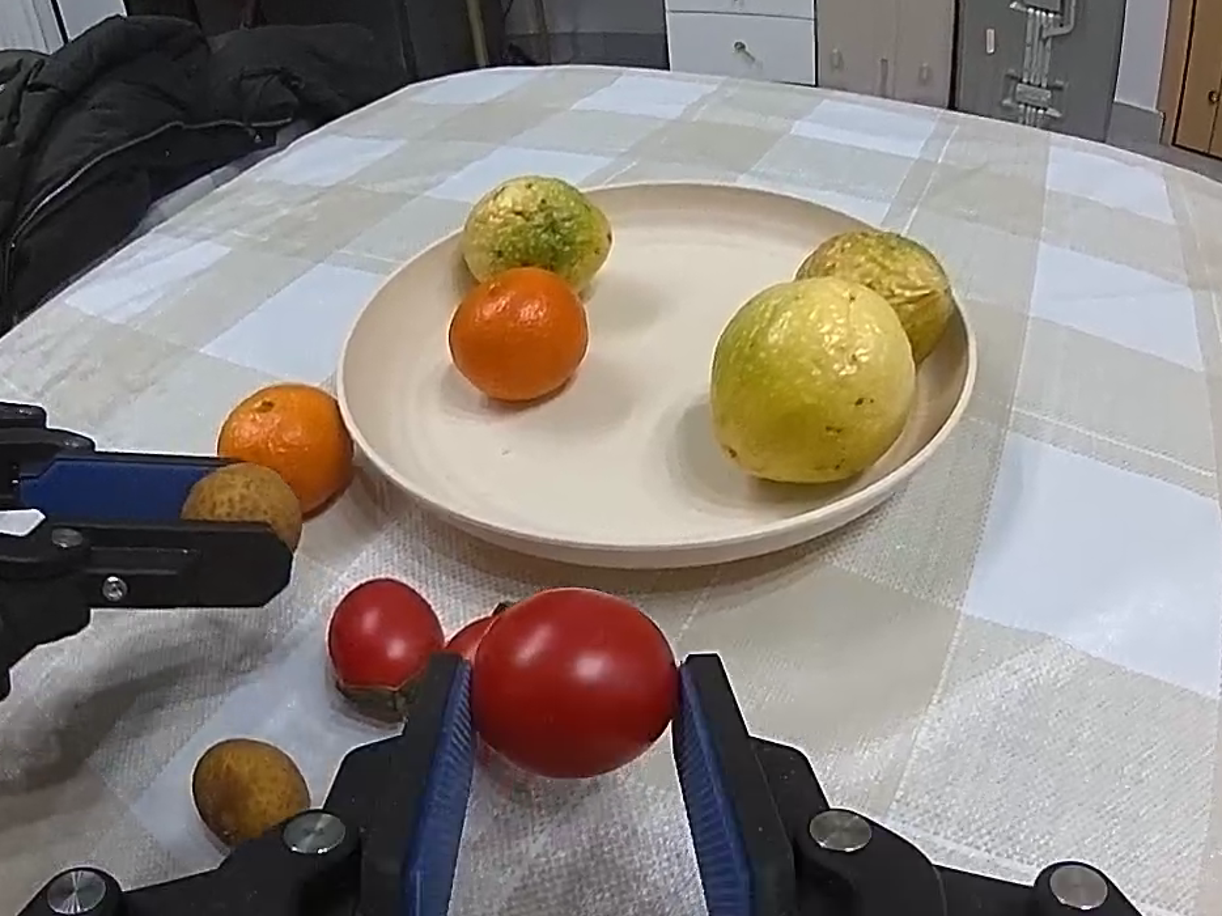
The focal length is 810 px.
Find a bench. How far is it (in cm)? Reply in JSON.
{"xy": [1188, 499], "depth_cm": 19.3}
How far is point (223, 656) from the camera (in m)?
0.196
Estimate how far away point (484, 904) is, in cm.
14.4
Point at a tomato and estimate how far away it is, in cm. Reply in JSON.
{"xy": [573, 685], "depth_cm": 11.1}
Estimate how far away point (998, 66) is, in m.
1.267
